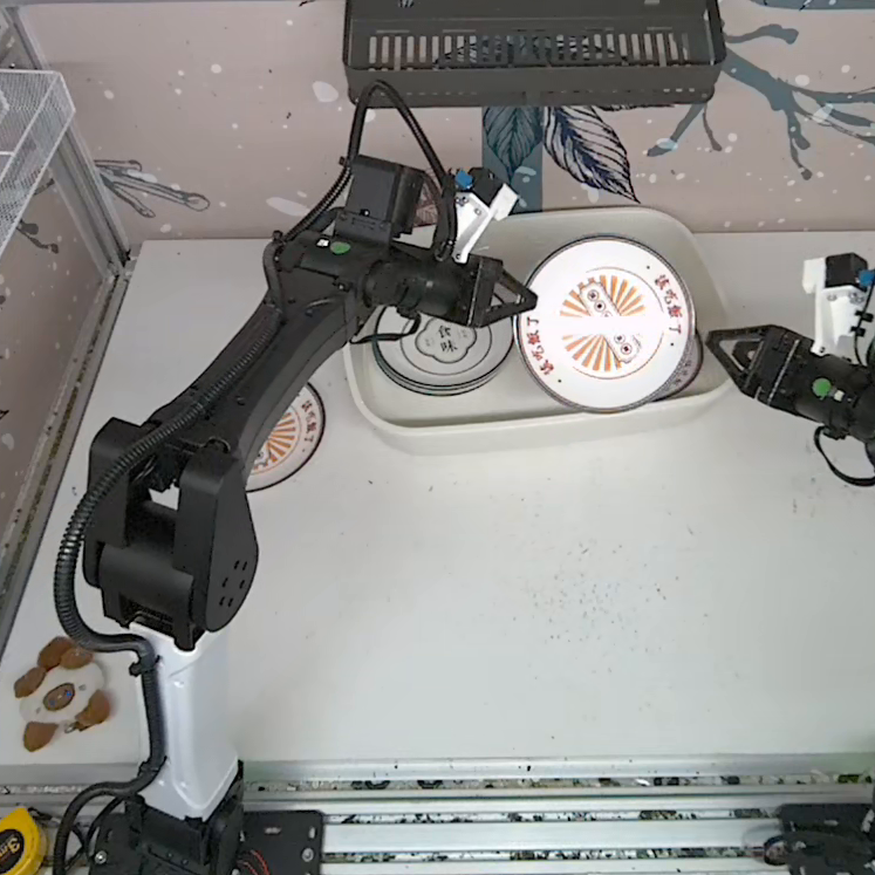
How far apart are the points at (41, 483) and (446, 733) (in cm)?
59.5
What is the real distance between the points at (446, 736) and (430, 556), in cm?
18.4
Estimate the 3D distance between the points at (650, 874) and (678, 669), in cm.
18.2
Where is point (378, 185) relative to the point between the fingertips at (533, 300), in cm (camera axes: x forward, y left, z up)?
-14.3, 13.9, 9.3
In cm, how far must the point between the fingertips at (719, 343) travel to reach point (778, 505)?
26.4
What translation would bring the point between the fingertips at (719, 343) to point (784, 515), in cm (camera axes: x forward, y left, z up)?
14.5, -11.4, -19.9
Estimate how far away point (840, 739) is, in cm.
81.1
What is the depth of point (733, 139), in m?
1.150
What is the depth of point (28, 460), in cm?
107.3
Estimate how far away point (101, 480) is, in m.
0.519
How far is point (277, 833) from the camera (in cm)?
75.8
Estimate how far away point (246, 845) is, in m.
0.751
